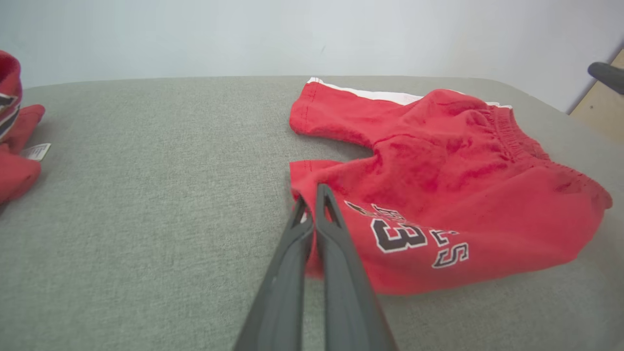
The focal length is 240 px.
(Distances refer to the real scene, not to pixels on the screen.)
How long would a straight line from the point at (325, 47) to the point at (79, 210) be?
56.3 centimeters.
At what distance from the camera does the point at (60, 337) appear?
11.9 centimeters.
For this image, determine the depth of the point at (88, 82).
32.2 centimeters.
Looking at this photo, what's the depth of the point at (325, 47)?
55.6 centimeters.
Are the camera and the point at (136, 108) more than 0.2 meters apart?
Yes.
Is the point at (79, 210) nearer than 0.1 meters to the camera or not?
No.
